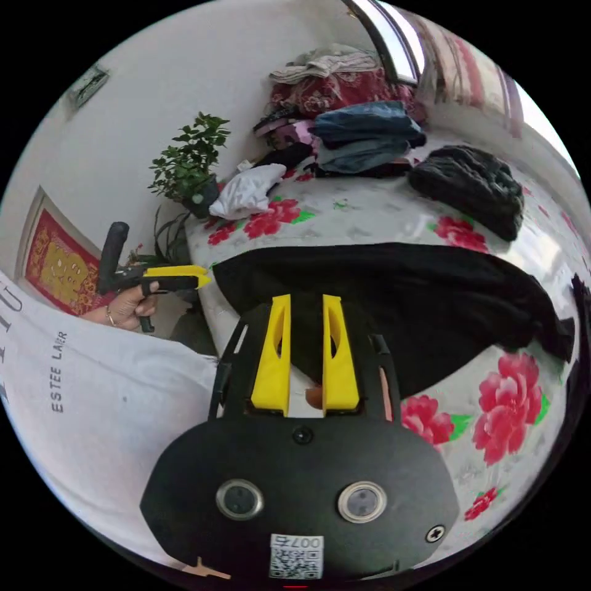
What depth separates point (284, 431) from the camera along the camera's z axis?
46 mm

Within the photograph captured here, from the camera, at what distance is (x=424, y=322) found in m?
0.272

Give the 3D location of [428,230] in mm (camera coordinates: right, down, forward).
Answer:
(356, -193, 366)

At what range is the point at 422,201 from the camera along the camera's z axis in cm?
42.2

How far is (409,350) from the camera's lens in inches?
10.35

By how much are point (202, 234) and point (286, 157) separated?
643 mm

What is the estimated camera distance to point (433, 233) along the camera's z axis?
0.356 meters

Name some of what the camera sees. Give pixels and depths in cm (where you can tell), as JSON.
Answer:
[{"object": "white cloth", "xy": [249, 191], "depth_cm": 60.9}, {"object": "plant", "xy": [188, 160]}, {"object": "black pants", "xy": [401, 295]}]

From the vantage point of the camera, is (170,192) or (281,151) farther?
(281,151)

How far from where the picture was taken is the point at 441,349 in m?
0.238

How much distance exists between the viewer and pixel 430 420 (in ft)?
0.646

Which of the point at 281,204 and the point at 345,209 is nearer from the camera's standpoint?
the point at 345,209

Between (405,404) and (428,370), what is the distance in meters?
0.070

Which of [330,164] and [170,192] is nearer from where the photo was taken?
[330,164]

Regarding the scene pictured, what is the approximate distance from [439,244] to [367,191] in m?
0.327

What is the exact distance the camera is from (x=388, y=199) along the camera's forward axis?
46.8cm

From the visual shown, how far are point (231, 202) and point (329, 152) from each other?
1.518ft

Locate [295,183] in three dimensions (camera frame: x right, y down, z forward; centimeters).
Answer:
(-0.7, -56.0, 70.6)
